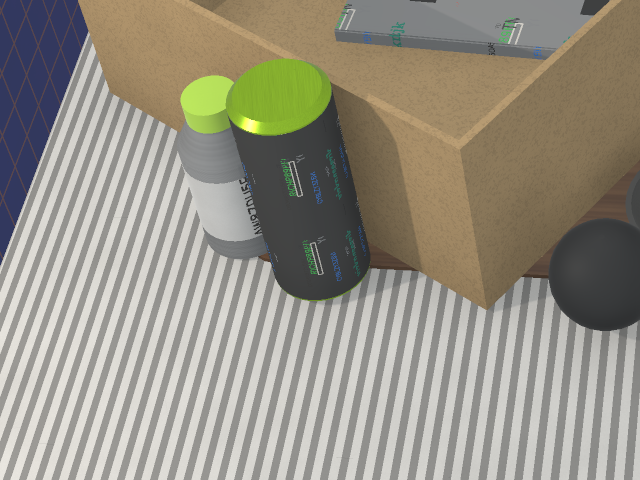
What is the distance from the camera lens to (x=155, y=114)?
112.1cm

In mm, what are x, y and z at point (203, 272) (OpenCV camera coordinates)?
(-64, 18, 1038)

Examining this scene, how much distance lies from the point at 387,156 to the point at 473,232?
0.058 m

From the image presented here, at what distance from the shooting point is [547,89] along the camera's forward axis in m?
0.929

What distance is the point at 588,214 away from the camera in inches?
39.91

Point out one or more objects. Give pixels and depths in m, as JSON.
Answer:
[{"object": "can", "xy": [299, 178], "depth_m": 0.932}, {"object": "bottle", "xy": [217, 171], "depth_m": 0.985}]

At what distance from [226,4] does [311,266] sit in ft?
0.862

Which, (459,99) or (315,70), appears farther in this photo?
(459,99)

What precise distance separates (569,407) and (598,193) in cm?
13.8

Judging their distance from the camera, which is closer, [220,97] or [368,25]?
[220,97]

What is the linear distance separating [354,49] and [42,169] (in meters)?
0.199

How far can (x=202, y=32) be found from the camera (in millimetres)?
1007

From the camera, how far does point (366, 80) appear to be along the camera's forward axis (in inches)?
43.73

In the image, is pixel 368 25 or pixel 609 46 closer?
pixel 609 46

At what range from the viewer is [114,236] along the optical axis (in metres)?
1.069

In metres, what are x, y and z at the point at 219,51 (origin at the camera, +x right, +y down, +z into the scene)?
(-0.054, -0.101, 1.007)

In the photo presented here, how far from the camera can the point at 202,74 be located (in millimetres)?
1040

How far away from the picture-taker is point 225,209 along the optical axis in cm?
100.6
